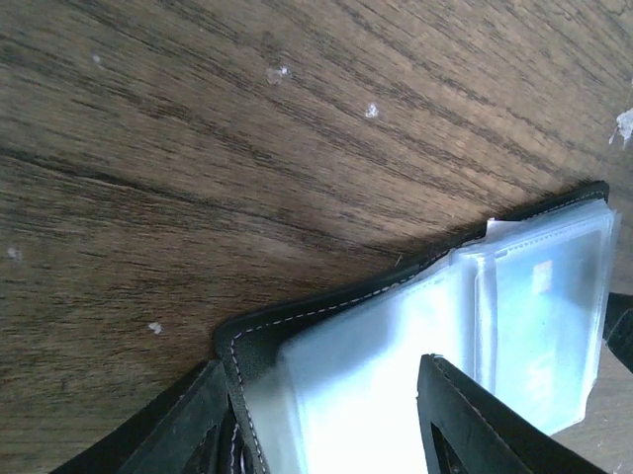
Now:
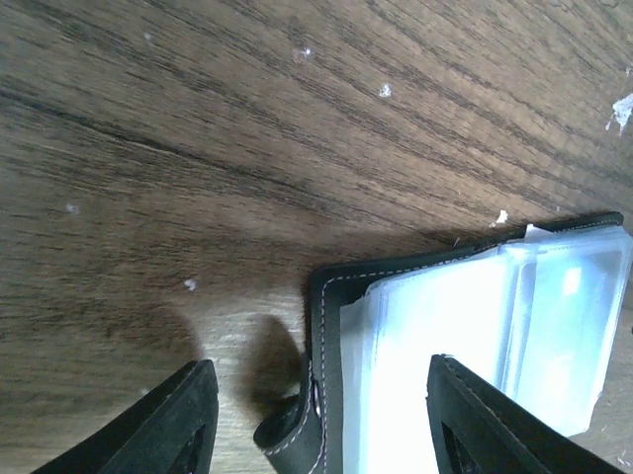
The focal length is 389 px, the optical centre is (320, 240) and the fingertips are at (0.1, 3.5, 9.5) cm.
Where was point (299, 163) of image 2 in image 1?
[275, 192]
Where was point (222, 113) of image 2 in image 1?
[186, 141]
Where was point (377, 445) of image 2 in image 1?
out of view
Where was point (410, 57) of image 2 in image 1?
[400, 73]
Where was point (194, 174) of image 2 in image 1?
[156, 209]
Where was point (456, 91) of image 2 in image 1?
[450, 108]
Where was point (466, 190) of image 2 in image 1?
[460, 213]
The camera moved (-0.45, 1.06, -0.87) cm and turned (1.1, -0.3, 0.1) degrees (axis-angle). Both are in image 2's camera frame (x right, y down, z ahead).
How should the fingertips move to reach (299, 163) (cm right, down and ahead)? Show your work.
Match in image 1: (275, 192)
Lens distortion: small
Without the rotation = (275, 192) rotated by (-1.1, 0.3, -0.1) degrees = (277, 200)
Disparity in y = 200 - 163 = 37 px
Pixels from centre = 200 - 240 = -40 px
Depth = (focal length * move down - pixels from centre * move ahead) / disparity = (389 * 1.06 - (-40) * (-0.87)) / 37 = (412.34 - 34.8) / 37 = 377.54 / 37 = 10.2 cm
Right of the camera = (x - centre x) * depth / focal length = (299 - 320) * 10.2 / 389 = -0.6 cm
Down from the camera = (y - centre y) * depth / focal length = (163 - 240) * 10.2 / 389 = -2.0 cm
From the fingertips = (right, down, depth) - fingertips = (-0.6, -2.0, 10.2) - (0.1, 3.5, 9.5) = (-0.7, -5.5, 0.7) cm
Between the fingers? no
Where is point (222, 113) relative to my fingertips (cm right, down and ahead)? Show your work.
Match in image 1: (186, 141)
Lens distortion: small
Without the rotation = (186, 141) rotated by (-1.1, 0.3, -0.1) degrees = (189, 149)
Disparity in y = 149 - 113 = 36 px
Pixels from centre = 149 - 240 = -91 px
Depth = (focal length * move down - pixels from centre * move ahead) / disparity = (389 * 1.06 - (-91) * (-0.87)) / 36 = (412.34 - 79.17) / 36 = 333.17 / 36 = 9.3 cm
Right of the camera = (x - centre x) * depth / focal length = (222 - 320) * 9.3 / 389 = -2.3 cm
Down from the camera = (y - centre y) * depth / focal length = (113 - 240) * 9.3 / 389 = -3.0 cm
From the fingertips = (right, down, depth) - fingertips = (-2.3, -3.0, 9.3) - (0.1, 3.5, 9.5) = (-2.4, -6.5, -0.2) cm
Between the fingers? no
